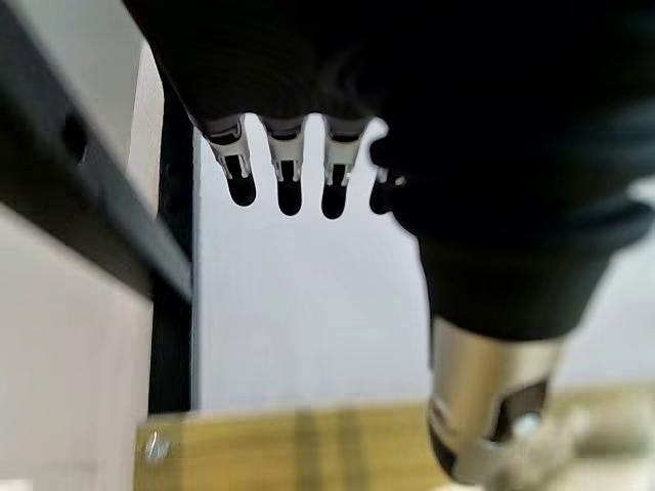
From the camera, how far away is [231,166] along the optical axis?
0.14m

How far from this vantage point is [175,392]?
0.17 metres

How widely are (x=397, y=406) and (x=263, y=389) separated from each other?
0.262ft

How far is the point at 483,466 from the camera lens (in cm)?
6.3

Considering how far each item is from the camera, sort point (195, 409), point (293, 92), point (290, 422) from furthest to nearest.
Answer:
1. point (195, 409)
2. point (290, 422)
3. point (293, 92)

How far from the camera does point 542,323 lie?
0.06 meters

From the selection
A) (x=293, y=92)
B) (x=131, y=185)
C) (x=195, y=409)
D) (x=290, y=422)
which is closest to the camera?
(x=293, y=92)

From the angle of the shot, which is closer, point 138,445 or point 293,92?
point 293,92

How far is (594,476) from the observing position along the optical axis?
0.13 metres

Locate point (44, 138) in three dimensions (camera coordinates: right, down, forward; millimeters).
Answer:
(-45, -20, 50)

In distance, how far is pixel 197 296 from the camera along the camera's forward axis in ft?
0.64

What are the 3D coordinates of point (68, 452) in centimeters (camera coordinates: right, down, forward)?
(-11.9, 8.4, 14.1)

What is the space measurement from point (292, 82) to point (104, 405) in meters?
0.17

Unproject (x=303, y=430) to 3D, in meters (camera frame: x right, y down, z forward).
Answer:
(-0.013, 0.068, 0.131)

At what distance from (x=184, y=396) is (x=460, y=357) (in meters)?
0.15

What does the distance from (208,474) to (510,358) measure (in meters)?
0.12

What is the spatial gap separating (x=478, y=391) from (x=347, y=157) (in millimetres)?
94

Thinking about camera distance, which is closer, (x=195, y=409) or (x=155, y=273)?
(x=155, y=273)

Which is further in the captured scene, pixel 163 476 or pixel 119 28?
pixel 119 28

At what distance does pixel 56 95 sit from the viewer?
5.6 centimetres

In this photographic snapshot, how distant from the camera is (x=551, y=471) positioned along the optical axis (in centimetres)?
13.7

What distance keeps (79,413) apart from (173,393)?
4.0 cm

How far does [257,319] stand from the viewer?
193 mm
